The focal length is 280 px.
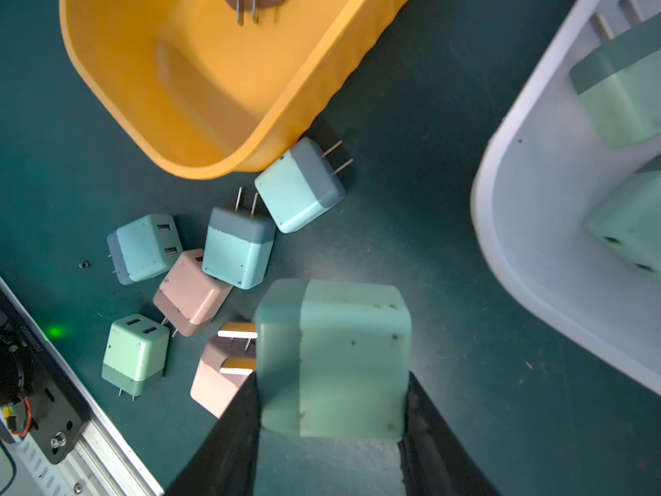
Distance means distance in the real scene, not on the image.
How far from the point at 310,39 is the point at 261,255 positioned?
0.457 ft

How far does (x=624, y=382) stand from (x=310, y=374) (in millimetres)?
187

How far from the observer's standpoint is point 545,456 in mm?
175

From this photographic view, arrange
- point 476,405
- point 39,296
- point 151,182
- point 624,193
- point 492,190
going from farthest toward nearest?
point 39,296, point 151,182, point 476,405, point 624,193, point 492,190

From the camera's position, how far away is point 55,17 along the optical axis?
236 millimetres

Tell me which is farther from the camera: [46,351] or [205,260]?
[46,351]

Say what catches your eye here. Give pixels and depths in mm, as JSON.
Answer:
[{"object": "loose green plug", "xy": [133, 351], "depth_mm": 212}]

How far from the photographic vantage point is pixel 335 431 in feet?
0.280

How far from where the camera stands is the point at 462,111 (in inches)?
6.59

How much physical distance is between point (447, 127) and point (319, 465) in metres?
0.235

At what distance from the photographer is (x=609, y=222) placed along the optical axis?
143 millimetres

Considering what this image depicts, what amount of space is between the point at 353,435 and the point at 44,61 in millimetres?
383

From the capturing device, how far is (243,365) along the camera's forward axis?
190 mm

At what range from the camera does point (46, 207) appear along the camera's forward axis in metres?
0.257

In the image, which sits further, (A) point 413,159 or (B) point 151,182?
(B) point 151,182

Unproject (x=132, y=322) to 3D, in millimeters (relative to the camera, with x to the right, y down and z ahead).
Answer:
(-166, 58, 229)

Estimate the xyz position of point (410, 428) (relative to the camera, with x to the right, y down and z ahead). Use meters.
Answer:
(0.023, 0.049, 0.084)

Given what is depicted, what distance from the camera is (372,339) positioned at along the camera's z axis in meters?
0.082
